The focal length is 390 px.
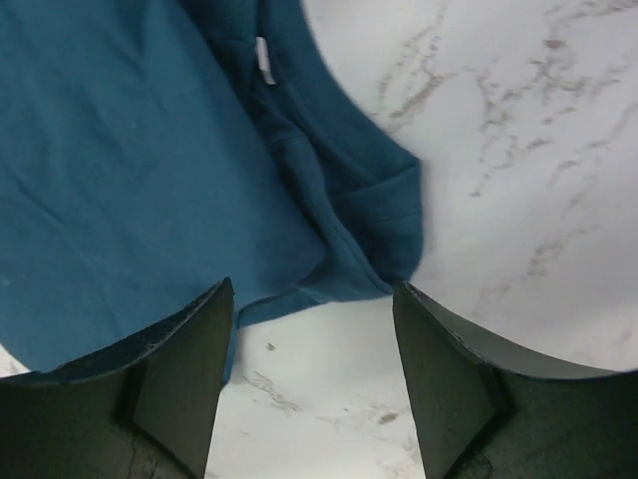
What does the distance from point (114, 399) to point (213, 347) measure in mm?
59

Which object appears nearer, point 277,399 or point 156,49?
point 156,49

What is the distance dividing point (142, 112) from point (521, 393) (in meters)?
0.188

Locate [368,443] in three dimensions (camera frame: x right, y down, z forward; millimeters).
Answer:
(31, 124, 237)

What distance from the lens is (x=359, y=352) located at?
0.722 ft

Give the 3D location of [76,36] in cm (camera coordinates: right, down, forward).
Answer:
(-11.3, -9.6, 18.1)

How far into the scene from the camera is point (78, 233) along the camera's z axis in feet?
0.712

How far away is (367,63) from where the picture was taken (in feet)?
0.580

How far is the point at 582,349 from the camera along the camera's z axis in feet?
0.637

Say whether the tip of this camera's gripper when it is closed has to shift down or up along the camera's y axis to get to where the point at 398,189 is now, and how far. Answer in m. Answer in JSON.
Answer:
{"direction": "up", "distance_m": 0.044}

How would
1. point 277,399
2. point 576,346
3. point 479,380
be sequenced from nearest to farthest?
point 479,380 < point 576,346 < point 277,399

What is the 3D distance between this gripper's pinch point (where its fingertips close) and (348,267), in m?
0.039

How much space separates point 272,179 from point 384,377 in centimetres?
13.0

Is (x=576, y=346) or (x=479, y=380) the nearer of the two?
(x=479, y=380)

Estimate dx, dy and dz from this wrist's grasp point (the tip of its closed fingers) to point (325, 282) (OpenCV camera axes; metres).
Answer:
(0.006, 0.000, 0.040)

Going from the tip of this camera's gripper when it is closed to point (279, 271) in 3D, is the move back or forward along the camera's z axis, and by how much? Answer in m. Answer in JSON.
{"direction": "forward", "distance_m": 0.022}

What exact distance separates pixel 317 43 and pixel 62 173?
151mm

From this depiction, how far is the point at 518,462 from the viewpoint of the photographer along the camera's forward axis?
63 mm

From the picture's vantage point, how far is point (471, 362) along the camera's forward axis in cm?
7.7

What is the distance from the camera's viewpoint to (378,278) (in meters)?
0.183

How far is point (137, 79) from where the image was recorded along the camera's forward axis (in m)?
0.177

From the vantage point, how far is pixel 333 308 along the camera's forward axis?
21.5 cm

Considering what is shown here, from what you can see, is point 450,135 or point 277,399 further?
point 277,399

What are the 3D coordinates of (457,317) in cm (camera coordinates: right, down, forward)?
(3.9, 2.1, 10.7)

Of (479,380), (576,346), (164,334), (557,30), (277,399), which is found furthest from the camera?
(277,399)

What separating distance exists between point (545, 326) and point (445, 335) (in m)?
0.133

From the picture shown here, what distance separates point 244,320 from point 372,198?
0.101 meters
